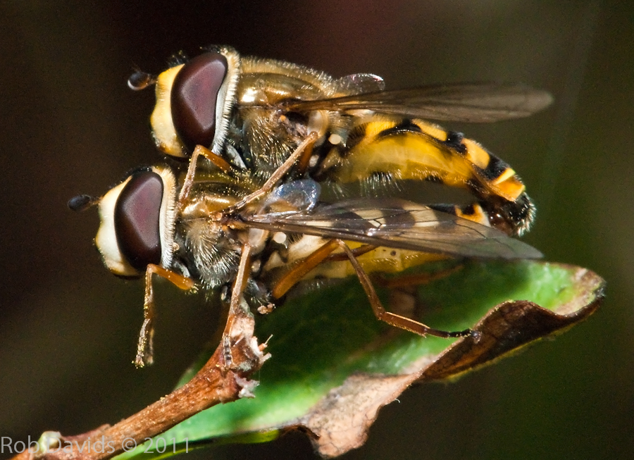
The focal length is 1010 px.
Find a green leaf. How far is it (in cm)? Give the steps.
Position in the image: (383, 356)
Opposite edges: (122, 455), (591, 272)
Apparent size = sqrt((591 - 122)^2 + (455 - 272)^2) = 503 px
Actual size: about 1.1 cm
Depth = focal length * actual size / apparent size = 1010 * 1.1 / 503 = 2.2 cm
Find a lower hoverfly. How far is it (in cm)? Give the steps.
Position in the image: (273, 237)
Opposite edges: (69, 205), (537, 251)
Apparent size = sqrt((537 - 69)^2 + (251 - 205)^2) = 470 px
Actual size: about 1.1 cm
Depth = focal length * actual size / apparent size = 1010 * 1.1 / 470 = 2.4 cm
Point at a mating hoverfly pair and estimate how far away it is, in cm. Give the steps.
Position in the image: (287, 177)
Opposite edges: (69, 205), (509, 170)
Apparent size = sqrt((509 - 69)^2 + (205 - 170)^2) = 441 px
Actual size: about 1.0 cm
Depth = focal length * actual size / apparent size = 1010 * 1.0 / 441 = 2.3 cm
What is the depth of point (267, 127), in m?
0.02
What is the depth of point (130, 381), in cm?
3.1
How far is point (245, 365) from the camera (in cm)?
1.9
